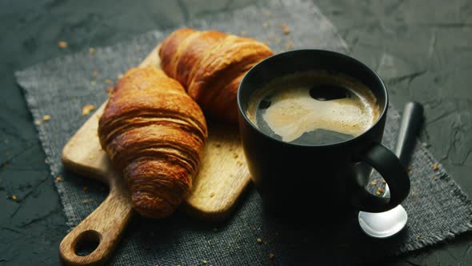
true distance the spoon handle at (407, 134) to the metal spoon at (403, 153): 16 mm
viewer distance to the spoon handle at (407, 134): 551 mm
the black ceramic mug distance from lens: 457 mm
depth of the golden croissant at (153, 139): 516 mm
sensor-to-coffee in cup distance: 501 mm
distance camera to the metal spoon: 541 mm
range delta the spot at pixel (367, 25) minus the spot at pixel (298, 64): 166 mm
